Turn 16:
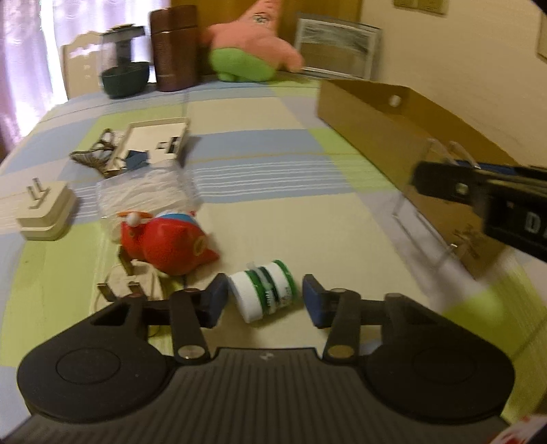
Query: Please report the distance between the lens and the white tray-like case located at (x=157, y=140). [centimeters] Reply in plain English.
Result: The estimated depth of the white tray-like case located at (x=157, y=140) from the camera is 28.1 cm.
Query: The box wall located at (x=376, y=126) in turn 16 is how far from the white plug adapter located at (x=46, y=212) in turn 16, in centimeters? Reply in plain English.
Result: The vector from the white plug adapter located at (x=46, y=212) in turn 16 to the box wall located at (x=376, y=126) in turn 16 has a length of 35.3 cm.
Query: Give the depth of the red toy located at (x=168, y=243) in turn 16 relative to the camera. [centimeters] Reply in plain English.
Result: From the look of it, the red toy located at (x=168, y=243) in turn 16 is 14.8 cm from the camera.
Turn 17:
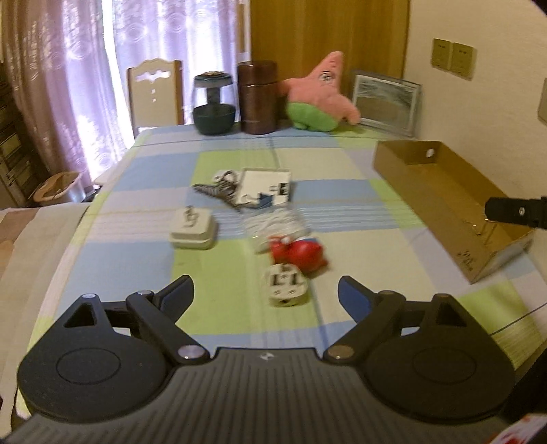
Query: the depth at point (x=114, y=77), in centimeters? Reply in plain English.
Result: From where the picture was taken, point (x=114, y=77) is about 120.7 cm away.
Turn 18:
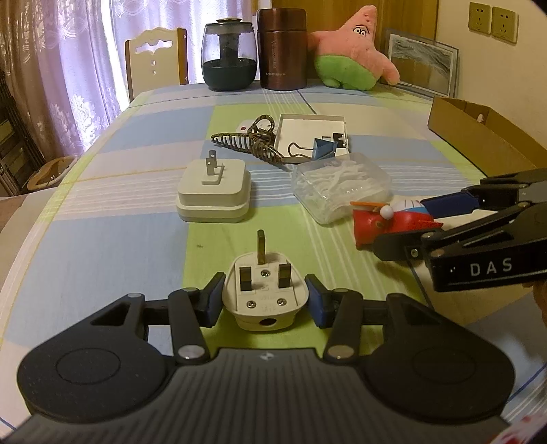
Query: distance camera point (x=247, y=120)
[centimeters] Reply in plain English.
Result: Point (x=247, y=120) appears at a camera distance of 35.4 cm.
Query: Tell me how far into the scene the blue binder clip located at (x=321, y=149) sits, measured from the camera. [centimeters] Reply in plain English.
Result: The blue binder clip located at (x=321, y=149) sits 24.3 cm from the camera.
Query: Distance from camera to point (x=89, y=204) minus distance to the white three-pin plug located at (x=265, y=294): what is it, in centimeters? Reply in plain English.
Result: Along the optical axis, point (x=89, y=204) is offset behind the white three-pin plug located at (x=265, y=294) by 9.8 cm.
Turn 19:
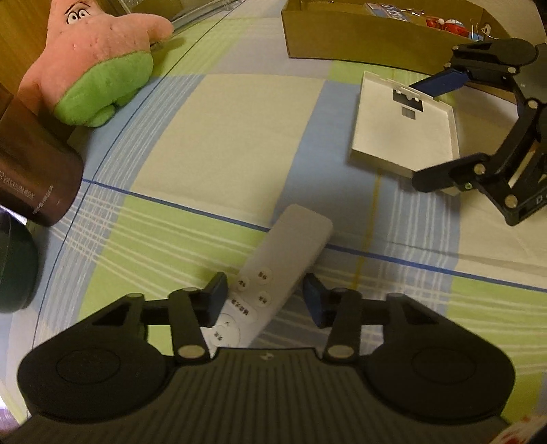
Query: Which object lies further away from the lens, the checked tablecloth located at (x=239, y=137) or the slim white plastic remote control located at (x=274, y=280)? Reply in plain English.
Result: Comparing the slim white plastic remote control located at (x=274, y=280) and the checked tablecloth located at (x=239, y=137), the more distant object is the checked tablecloth.
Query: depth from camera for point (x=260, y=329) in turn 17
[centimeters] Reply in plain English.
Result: The camera's distance to point (x=260, y=329) in turn 17 comes out to 25.8 cm.
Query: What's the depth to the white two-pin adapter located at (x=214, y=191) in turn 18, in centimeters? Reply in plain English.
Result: The z-distance from the camera to the white two-pin adapter located at (x=214, y=191) in turn 18 is 20.2 cm.
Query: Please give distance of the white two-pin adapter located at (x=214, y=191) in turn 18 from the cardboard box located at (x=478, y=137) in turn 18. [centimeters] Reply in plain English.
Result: The direct distance between the white two-pin adapter located at (x=214, y=191) in turn 18 and the cardboard box located at (x=478, y=137) in turn 18 works out to 37.2 cm.
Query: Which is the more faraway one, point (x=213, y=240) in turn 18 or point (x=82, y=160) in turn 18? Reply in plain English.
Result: Between point (x=213, y=240) in turn 18 and point (x=82, y=160) in turn 18, the greater distance from the camera belongs to point (x=82, y=160) in turn 18.
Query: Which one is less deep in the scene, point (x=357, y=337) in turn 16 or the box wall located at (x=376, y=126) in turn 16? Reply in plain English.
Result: Between point (x=357, y=337) in turn 16 and the box wall located at (x=376, y=126) in turn 16, the lens is nearest to point (x=357, y=337) in turn 16.
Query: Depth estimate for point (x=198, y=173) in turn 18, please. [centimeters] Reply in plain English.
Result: From where the picture was taken, point (x=198, y=173) in turn 18 is about 21.9 cm away.
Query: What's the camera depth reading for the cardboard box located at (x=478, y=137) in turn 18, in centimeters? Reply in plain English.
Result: The depth of the cardboard box located at (x=478, y=137) in turn 18 is 26.4 cm.
